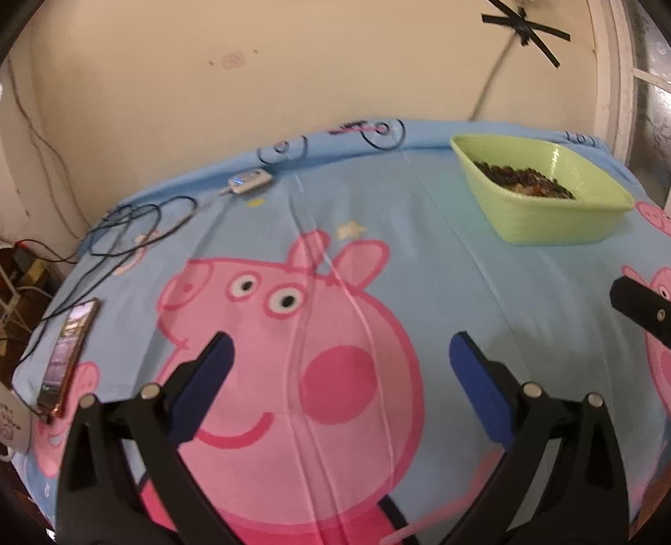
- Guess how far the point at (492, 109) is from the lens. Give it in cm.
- 34.0 centimeters
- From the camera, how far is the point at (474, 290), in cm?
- 16.0 centimeters
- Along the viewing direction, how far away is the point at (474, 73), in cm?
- 30.0 centimeters
